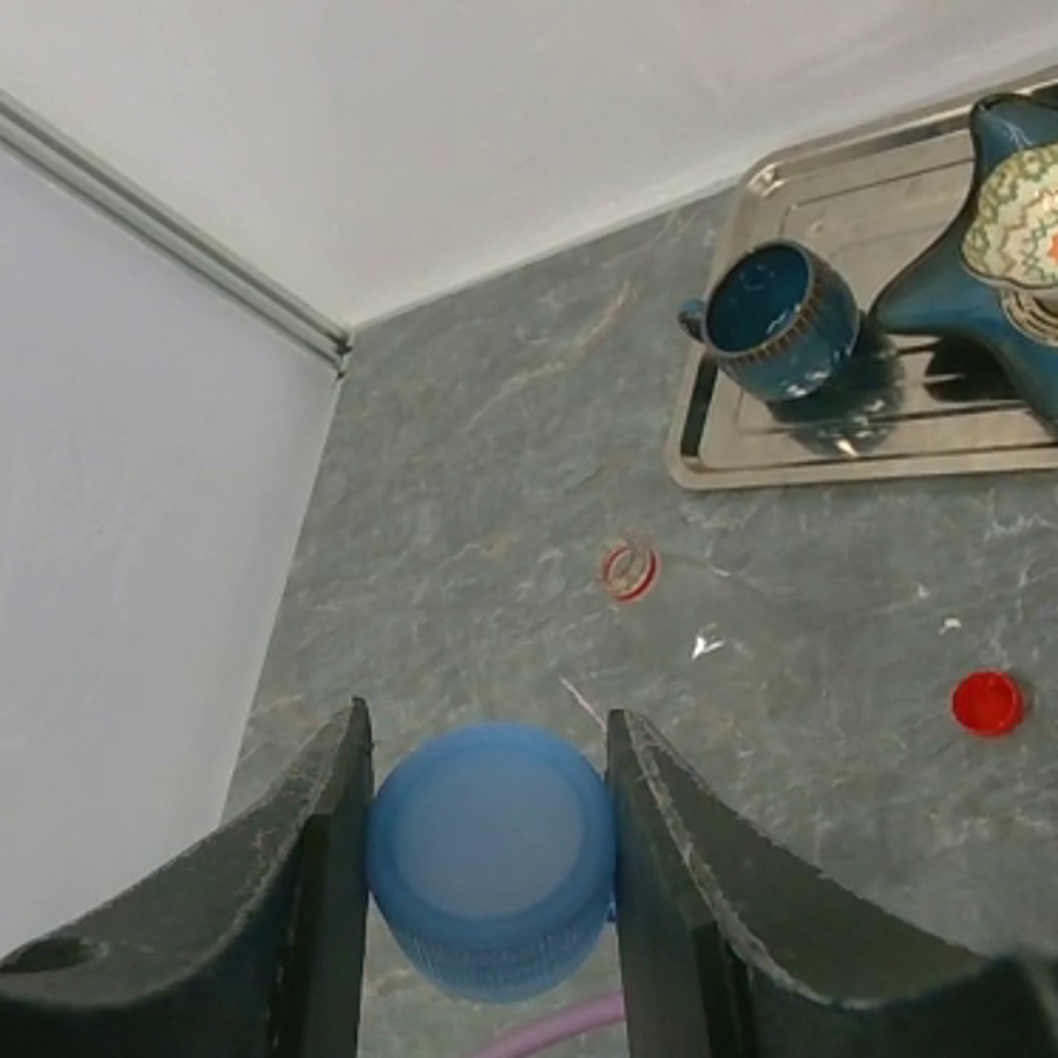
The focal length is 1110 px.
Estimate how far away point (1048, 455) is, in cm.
55.3
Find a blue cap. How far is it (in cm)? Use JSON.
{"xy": [489, 866], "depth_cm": 13.0}
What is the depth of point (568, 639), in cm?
73.2
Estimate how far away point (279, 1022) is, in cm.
8.1
